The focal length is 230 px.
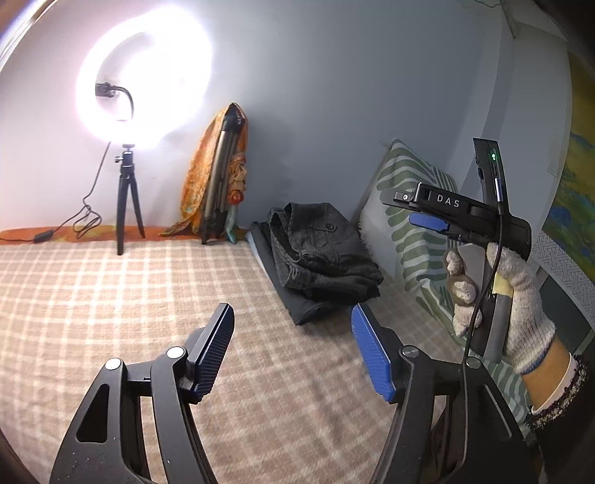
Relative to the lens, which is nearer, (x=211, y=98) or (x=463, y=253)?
(x=463, y=253)

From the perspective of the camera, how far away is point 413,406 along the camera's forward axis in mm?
47

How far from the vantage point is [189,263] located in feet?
1.379

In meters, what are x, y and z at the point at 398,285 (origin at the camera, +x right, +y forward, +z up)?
(0.307, 0.613, -0.110)

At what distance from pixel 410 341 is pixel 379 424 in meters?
0.226

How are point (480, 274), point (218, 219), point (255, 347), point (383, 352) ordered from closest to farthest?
point (383, 352) < point (480, 274) < point (255, 347) < point (218, 219)

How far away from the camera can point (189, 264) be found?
41.6 cm

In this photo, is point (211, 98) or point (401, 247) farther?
point (401, 247)

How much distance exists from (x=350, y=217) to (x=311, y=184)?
0.744 ft

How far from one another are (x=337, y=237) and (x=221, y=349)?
1.314 ft

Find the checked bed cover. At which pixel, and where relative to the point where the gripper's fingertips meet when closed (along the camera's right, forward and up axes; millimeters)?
(112, 297), offset (-293, 145, -45)

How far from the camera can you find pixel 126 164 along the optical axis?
323mm

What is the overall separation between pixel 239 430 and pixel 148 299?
244 mm

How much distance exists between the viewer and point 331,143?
59.2cm

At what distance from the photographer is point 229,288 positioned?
398mm

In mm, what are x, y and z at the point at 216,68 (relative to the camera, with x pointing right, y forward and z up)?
(-165, 353, 383)

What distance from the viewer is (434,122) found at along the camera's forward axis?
26.67 inches

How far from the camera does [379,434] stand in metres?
0.223
